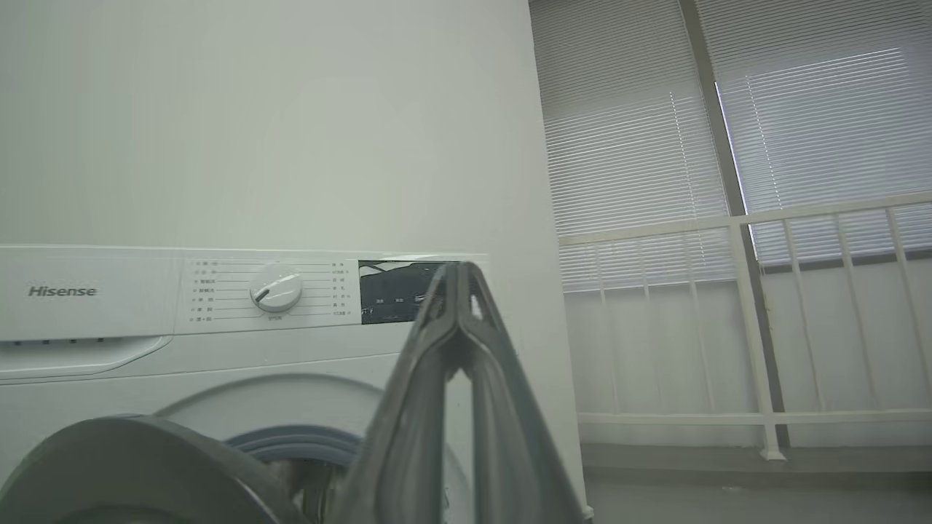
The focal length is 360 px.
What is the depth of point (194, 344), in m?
0.375
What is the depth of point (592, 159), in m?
1.579
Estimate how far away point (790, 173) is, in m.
1.318
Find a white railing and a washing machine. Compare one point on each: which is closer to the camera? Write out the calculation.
White railing: at (765, 419), depth ≈ 136.3 cm
Washing machine: at (234, 343), depth ≈ 39.0 cm
Depths: 39.0 < 136.3
Answer: washing machine
